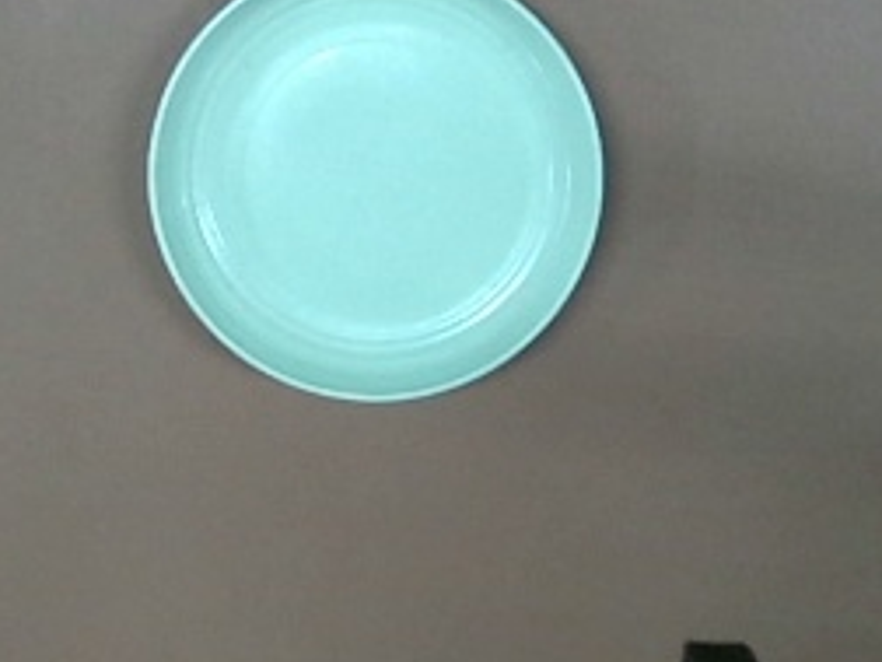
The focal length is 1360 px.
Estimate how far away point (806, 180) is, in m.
0.615
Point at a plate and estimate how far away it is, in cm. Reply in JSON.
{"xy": [372, 176], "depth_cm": 61.2}
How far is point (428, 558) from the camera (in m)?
0.648
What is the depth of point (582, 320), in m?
0.627
